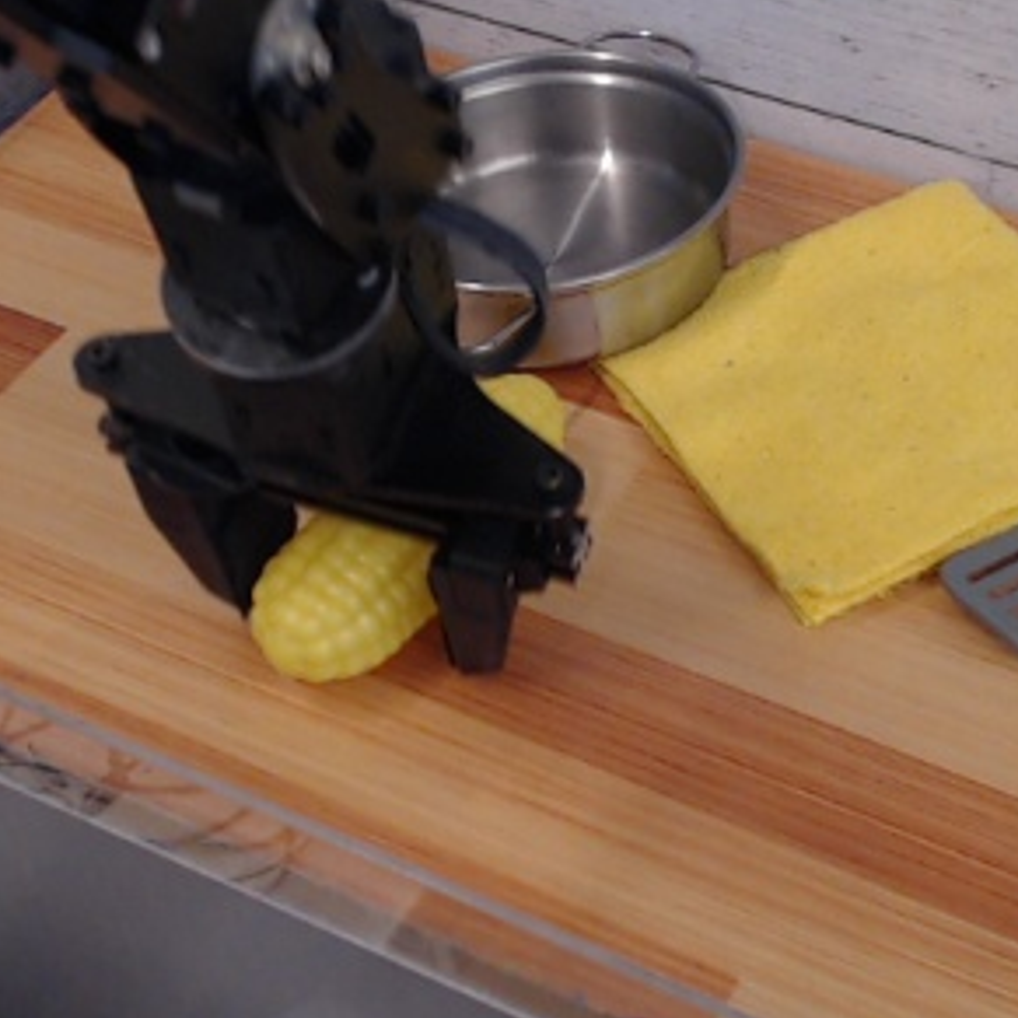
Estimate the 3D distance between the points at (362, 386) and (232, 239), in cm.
4.8
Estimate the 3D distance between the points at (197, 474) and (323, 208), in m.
0.11
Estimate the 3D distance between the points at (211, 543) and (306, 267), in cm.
10.9
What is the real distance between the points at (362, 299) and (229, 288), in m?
0.02
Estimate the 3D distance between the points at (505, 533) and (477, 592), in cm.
1.3
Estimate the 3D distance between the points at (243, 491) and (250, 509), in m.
0.007
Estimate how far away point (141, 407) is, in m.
0.40
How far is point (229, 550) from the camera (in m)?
0.44
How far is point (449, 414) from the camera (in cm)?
39.6
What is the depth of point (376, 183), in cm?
33.1
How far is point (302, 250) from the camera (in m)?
0.33
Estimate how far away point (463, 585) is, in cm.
40.1
